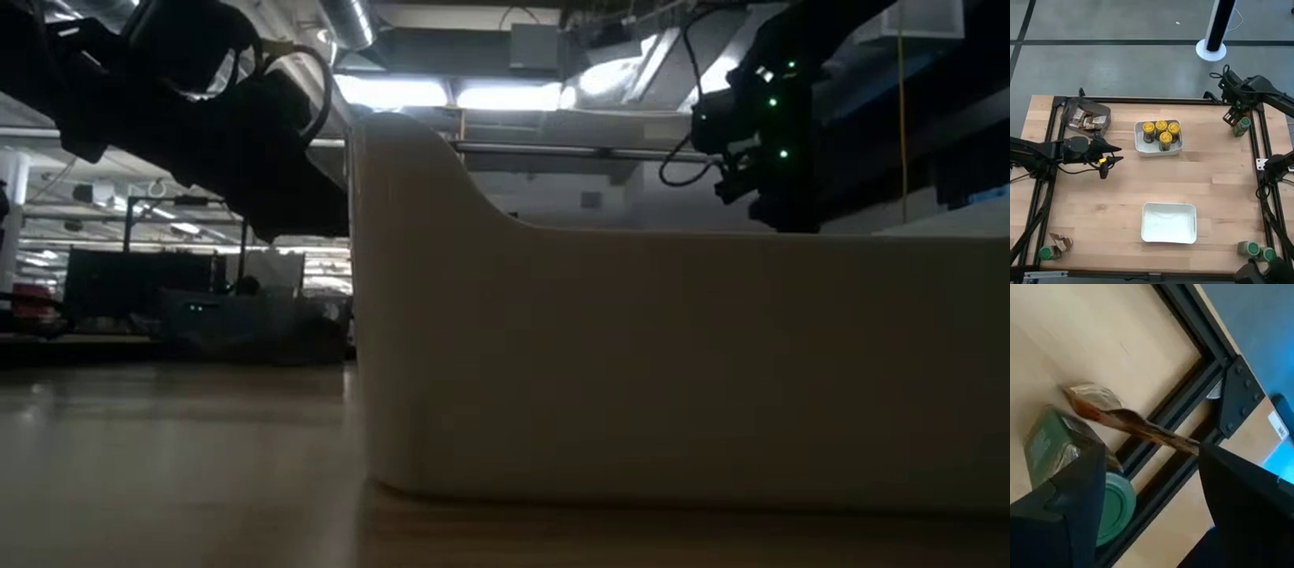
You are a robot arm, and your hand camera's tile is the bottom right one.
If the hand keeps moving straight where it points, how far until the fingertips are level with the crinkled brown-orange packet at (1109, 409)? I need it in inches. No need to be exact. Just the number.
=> 4
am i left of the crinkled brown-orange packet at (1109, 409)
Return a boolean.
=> false
